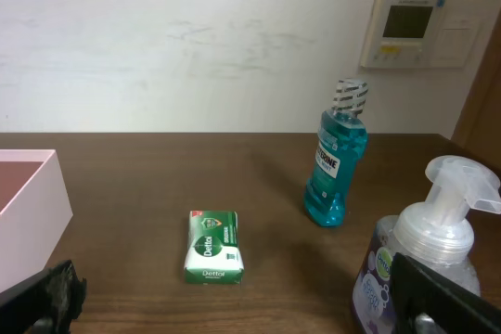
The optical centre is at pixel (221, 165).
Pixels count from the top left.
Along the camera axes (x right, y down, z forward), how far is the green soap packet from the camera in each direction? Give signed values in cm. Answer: -0.9, 9.0, 28.9
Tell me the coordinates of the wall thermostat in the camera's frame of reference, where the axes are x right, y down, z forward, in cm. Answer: 34.5, -26.3, 55.0
